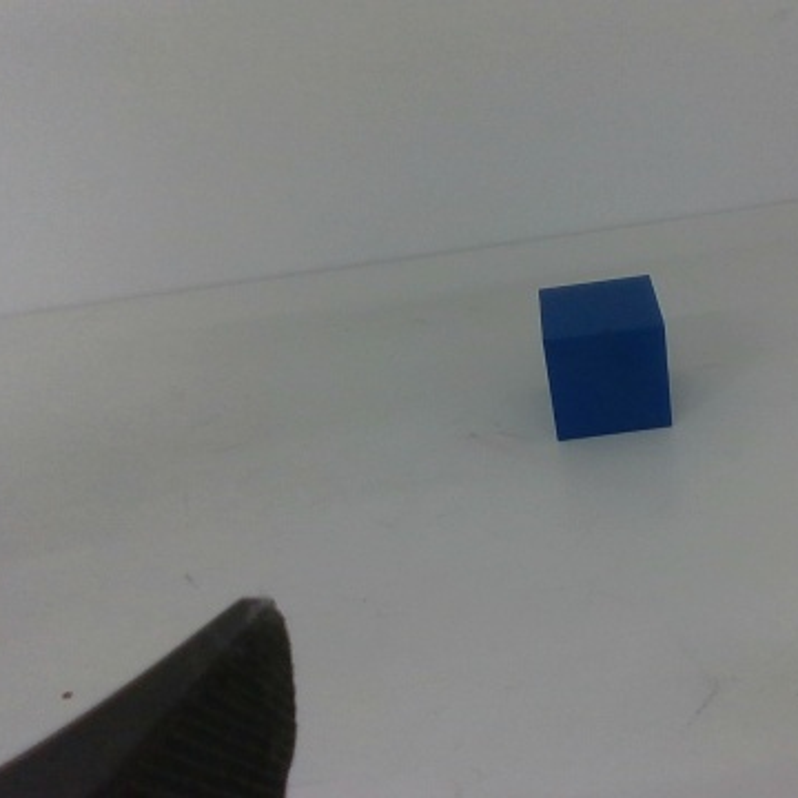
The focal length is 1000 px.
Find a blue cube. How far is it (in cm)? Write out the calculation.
Position in the image: (604, 329)
Edges: (596, 281), (616, 431)
Span in pixels = √((616 − 596)² + (431 − 281)²) = 151 px
Actual span ≈ 6.8 cm
Distance = focal length × actual span ÷ span in pixels = 1000 × 6.8 ÷ 151 = 45.0 cm
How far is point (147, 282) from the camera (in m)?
0.64
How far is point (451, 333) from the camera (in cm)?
54.2
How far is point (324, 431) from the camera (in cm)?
47.0
